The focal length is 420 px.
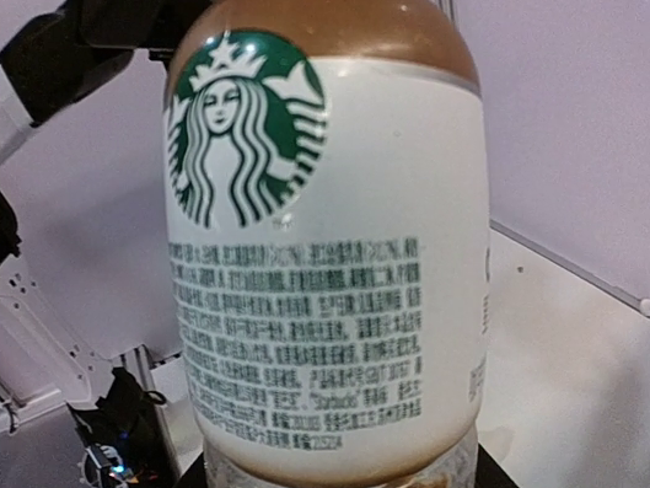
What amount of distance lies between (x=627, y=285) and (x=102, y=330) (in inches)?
36.26

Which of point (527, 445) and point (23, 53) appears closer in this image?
point (23, 53)

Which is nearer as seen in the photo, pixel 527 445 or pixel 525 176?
pixel 527 445

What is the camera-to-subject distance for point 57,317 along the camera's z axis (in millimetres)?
395

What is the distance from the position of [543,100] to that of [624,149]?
167 mm

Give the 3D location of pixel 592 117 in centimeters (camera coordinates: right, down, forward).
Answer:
(41.9, -19.5, 54.2)

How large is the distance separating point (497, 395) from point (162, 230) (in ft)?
1.817

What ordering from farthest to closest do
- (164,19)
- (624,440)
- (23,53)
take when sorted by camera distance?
(624,440), (23,53), (164,19)

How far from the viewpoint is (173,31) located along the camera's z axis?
0.390 feet

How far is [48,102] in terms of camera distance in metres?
0.203

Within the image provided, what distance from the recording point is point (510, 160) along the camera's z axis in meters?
0.745

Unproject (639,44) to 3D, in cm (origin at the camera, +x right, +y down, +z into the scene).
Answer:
(43.2, -27.0, 41.5)

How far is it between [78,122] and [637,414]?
86.3 cm

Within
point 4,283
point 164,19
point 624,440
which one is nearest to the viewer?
point 164,19

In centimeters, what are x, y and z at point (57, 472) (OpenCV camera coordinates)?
(-41.0, 35.2, 48.6)

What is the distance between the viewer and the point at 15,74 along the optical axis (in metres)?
0.187

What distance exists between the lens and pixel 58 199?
0.538 meters

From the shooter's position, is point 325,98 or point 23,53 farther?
point 23,53

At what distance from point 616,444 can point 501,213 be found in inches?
21.10

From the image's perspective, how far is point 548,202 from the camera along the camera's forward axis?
2.294ft

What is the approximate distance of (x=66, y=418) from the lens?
1.885ft

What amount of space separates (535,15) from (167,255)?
2.364ft

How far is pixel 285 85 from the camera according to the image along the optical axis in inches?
1.73
